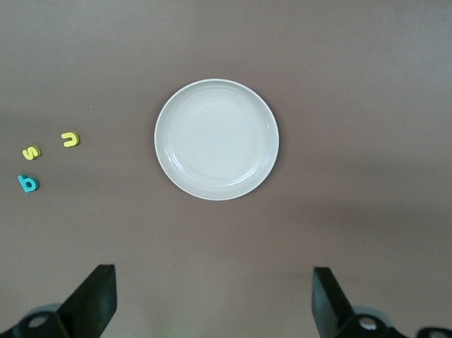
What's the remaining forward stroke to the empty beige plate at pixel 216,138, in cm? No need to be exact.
40 cm
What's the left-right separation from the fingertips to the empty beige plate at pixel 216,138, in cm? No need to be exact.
Left by 2 cm
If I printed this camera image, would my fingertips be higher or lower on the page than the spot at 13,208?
Lower
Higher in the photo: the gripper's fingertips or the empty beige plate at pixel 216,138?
The empty beige plate at pixel 216,138
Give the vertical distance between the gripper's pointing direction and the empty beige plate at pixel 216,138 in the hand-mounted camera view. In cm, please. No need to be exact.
Up by 4 cm
